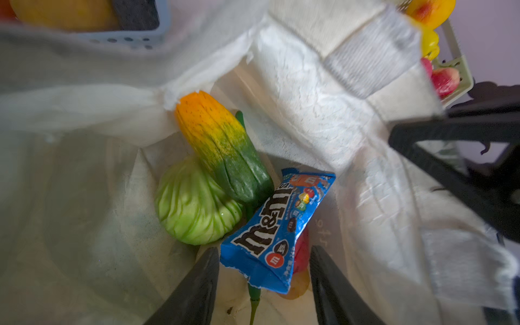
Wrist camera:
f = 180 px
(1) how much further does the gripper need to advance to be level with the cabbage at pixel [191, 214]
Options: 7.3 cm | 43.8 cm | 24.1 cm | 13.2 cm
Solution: 7.3 cm
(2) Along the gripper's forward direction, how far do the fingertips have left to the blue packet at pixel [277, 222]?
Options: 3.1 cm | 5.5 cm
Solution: 5.5 cm
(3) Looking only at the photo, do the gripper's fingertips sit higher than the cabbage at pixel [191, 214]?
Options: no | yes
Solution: no
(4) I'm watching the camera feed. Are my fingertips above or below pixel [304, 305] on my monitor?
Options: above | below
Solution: above
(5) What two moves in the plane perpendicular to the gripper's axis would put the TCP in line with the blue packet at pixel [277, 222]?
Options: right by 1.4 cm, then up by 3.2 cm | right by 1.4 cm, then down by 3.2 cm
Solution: right by 1.4 cm, then down by 3.2 cm
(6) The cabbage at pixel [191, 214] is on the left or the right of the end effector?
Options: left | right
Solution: left
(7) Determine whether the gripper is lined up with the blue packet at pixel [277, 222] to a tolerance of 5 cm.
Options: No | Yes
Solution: Yes
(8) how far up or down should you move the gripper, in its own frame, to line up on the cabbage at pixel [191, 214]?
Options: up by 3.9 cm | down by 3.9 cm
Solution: down by 3.9 cm
